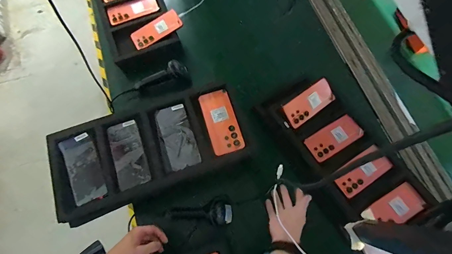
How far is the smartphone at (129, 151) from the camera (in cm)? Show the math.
Edge pixels: (120, 123), (135, 186)
Physical span across the view ≈ 16.0 cm
Span in the image = sqrt((135 - 120)^2 + (186 - 123)^2) = 65 px
Focal length ≈ 260 px
Distance = focal length * physical span / span in the image = 260 * 16.0 / 65 = 64.0 cm
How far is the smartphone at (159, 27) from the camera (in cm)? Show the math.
Edge pixels: (134, 44), (178, 16)
Physical span across the view ≈ 17.4 cm
Span in the image = sqrt((178 - 134)^2 + (44 - 16)^2) = 52 px
Distance = focal length * physical span / span in the image = 260 * 17.4 / 52 = 87.0 cm
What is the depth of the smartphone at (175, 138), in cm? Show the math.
Edge pixels: (166, 107), (184, 168)
Physical span across the view ≈ 15.9 cm
Span in the image = sqrt((184 - 166)^2 + (168 - 107)^2) = 64 px
Distance = focal length * physical span / span in the image = 260 * 15.9 / 64 = 64.6 cm
